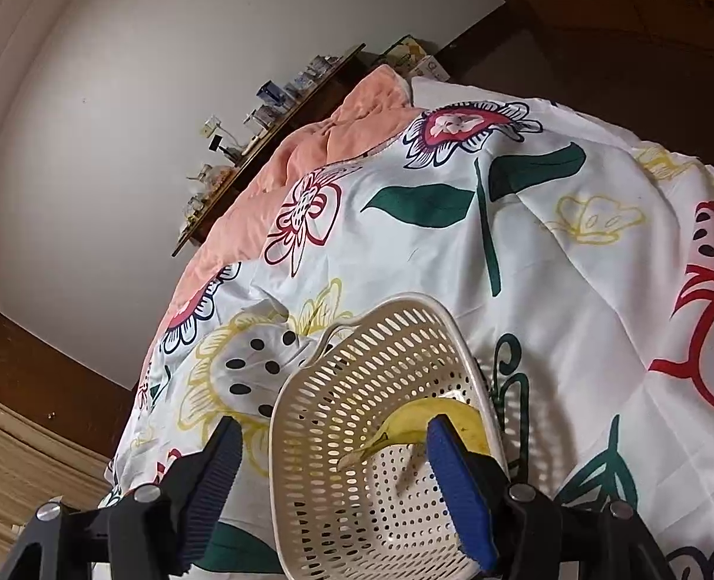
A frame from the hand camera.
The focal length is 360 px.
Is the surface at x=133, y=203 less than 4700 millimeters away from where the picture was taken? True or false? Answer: true
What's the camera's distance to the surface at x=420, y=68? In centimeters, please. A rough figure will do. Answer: 227
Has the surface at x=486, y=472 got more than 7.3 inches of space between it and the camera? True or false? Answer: false
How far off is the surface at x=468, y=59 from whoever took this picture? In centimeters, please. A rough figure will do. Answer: 245
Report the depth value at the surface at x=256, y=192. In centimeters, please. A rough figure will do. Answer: 122
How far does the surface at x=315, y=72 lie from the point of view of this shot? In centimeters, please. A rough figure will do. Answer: 237
